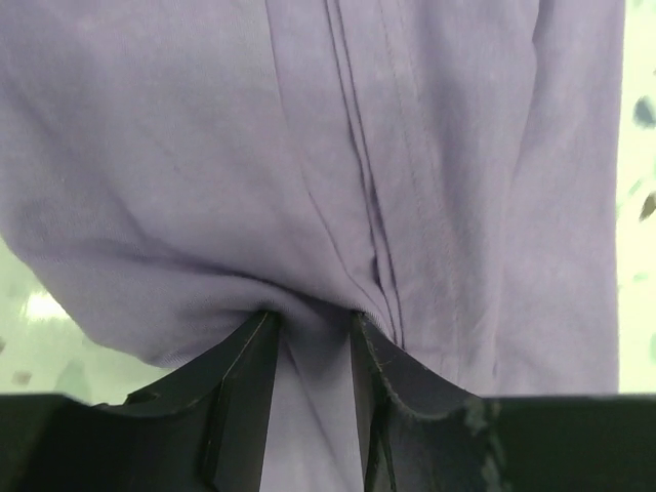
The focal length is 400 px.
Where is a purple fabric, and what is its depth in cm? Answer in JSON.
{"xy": [215, 161], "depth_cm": 13.4}
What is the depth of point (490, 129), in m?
0.147
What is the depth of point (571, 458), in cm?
3.0
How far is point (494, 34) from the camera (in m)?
0.140
